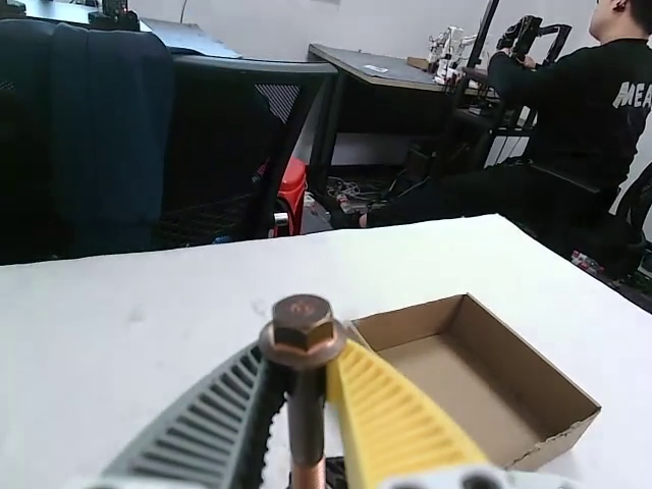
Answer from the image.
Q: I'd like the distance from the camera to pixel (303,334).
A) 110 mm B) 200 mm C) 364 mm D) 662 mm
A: A
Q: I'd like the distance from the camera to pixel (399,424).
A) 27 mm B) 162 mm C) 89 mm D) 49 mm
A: C
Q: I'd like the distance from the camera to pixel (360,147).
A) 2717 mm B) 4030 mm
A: A
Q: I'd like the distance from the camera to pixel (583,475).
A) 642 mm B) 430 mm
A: B
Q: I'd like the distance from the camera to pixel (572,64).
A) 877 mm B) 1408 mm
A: B
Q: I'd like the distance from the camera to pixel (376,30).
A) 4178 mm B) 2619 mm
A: B
